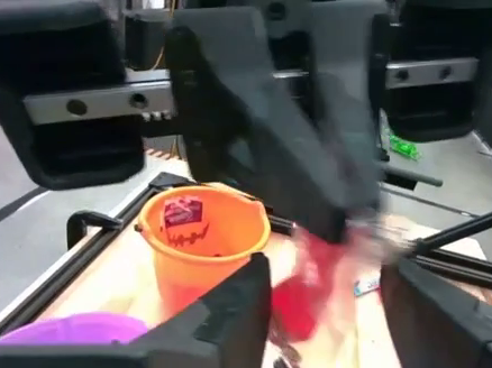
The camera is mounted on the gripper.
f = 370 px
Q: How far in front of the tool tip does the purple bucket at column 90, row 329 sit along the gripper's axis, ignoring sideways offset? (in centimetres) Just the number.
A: 16.9
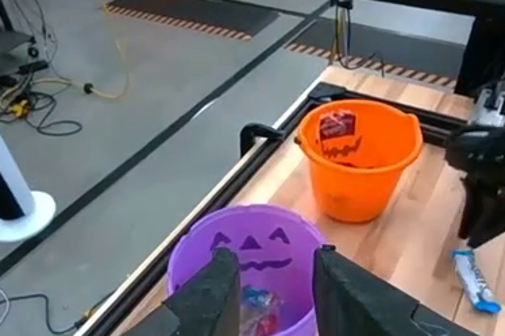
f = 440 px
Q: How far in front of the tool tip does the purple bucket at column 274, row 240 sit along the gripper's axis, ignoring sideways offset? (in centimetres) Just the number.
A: 39.6
